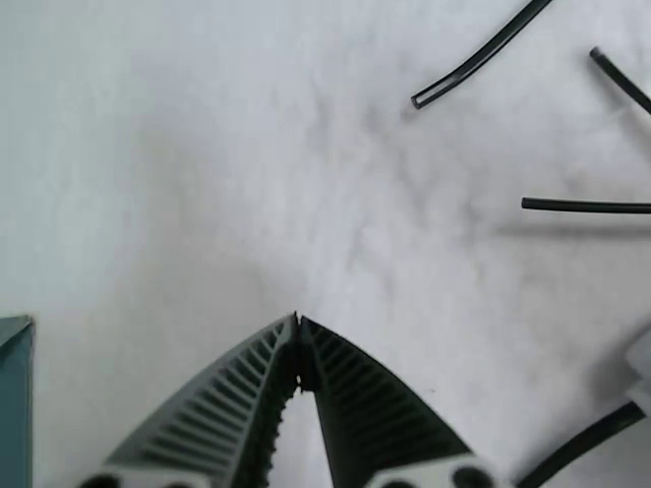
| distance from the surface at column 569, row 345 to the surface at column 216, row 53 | 17.5 cm |
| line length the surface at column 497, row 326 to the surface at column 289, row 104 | 11.4 cm |
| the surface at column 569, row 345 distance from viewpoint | 14.7 cm |
